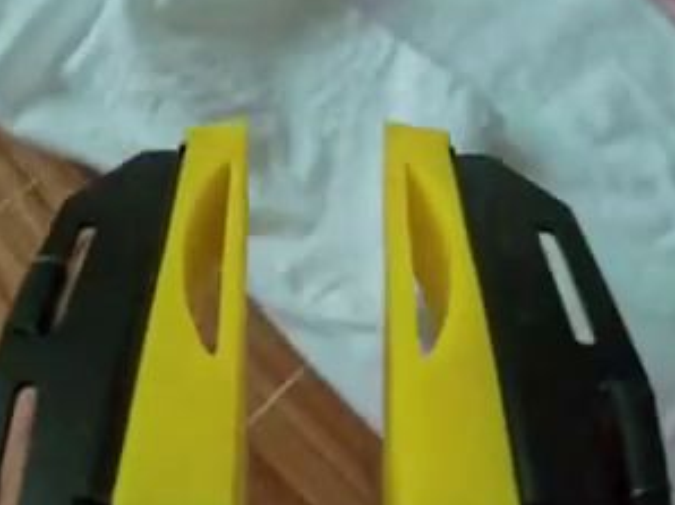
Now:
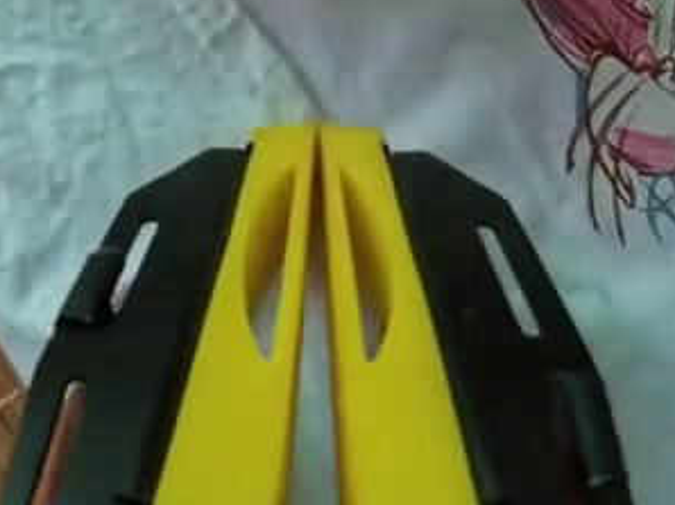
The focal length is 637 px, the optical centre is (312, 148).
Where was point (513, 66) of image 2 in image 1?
[639, 45]
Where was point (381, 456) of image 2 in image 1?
moved
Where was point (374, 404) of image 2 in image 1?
moved
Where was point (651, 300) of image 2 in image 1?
out of view
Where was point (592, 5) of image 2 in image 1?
out of view
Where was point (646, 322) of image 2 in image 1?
out of view
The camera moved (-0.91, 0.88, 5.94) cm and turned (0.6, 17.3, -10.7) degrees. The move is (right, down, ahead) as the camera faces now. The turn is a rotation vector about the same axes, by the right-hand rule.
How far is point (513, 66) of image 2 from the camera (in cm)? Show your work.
Same point in image 1: (639, 45)
Lens distortion: too large to triangulate
Depth ≈ 24.1 cm
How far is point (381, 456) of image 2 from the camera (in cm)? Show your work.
Same point in image 1: it moved, so can't triangulate
Depth ≈ 6.7 cm
